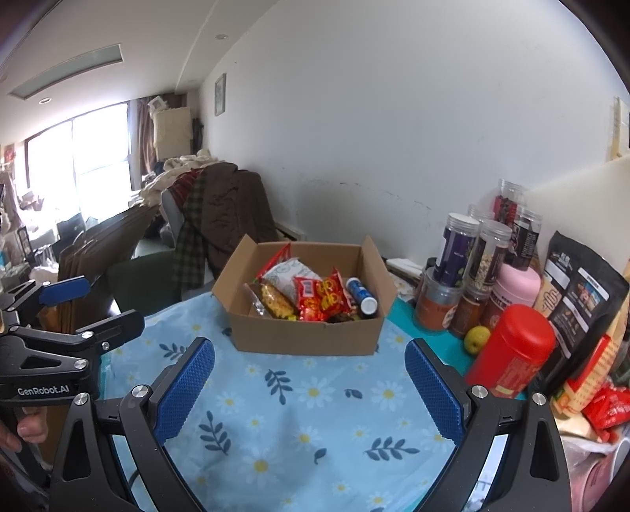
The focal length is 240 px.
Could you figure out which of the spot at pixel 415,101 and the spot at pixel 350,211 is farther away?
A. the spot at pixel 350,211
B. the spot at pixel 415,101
A.
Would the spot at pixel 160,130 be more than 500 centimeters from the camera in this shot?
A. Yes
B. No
B.
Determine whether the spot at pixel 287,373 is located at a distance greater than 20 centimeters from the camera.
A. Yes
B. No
A.
